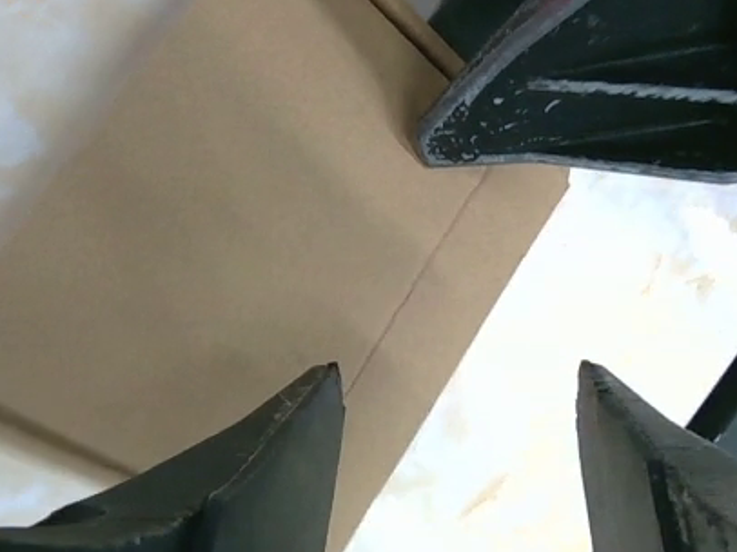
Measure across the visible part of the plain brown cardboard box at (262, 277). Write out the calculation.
Physical size ≈ 12.8 cm
Endpoints: (116, 469), (442, 44)
Apparent size = √((442 - 116)² + (469 - 44)²) = 536 px
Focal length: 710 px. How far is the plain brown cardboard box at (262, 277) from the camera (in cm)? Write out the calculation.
Distance from the camera = focal length · physical size / apparent size = 710 · 12.8 / 536 = 17.0 cm
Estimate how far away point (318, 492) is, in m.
0.13
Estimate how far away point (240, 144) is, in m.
0.16
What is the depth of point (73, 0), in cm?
15.9
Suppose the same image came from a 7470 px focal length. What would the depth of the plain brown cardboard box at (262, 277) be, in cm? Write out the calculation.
Distance from the camera = focal length · physical size / apparent size = 7470 · 12.8 / 536 = 178.4 cm
